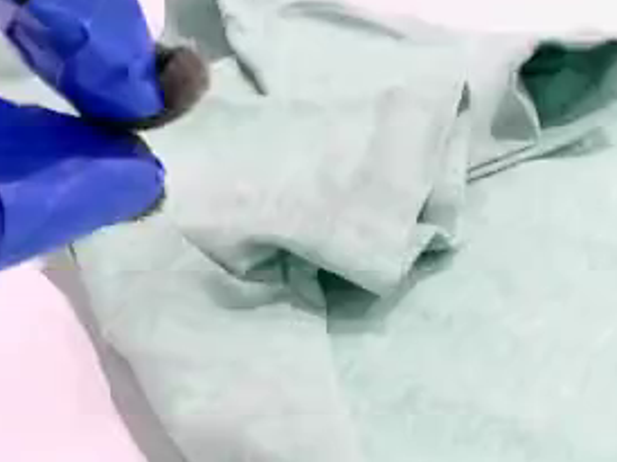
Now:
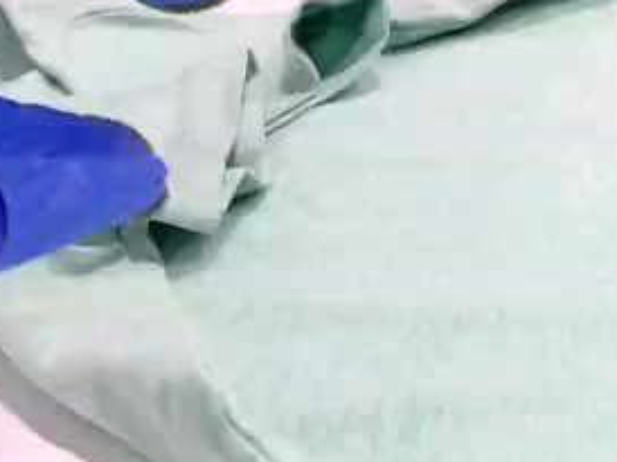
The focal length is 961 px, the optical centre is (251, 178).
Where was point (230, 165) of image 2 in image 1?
[422, 219]
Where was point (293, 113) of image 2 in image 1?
[502, 163]
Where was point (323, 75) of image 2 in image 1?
[544, 124]
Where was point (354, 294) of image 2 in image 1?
[540, 411]
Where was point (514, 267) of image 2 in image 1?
out of view
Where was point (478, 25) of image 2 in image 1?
out of view
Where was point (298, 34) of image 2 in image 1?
[523, 70]
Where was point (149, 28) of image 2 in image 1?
[359, 31]
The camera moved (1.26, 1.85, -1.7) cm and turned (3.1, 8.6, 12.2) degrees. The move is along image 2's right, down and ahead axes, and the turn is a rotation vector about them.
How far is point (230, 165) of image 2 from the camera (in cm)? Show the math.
Same point in image 1: (422, 219)
Lens distortion: small
Corrected for the turn = (422, 219) rotated by (-3.1, -8.6, -12.2) degrees = (287, 248)
Disparity in y = 248 - 165 = 83 px
Pixels from centre = 248 - 178 = 70 px
Depth = (focal length * move down - pixels from centre * move ahead) / disparity = (961 * 1.85 - 70 * (-1.7)) / 83 = (1777.85 - (-119)) / 83 = 1896.85 / 83 = 22.9 cm
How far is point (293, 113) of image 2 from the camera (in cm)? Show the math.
Same point in image 1: (502, 163)
Lens distortion: too large to triangulate
Depth ~ 25.8 cm
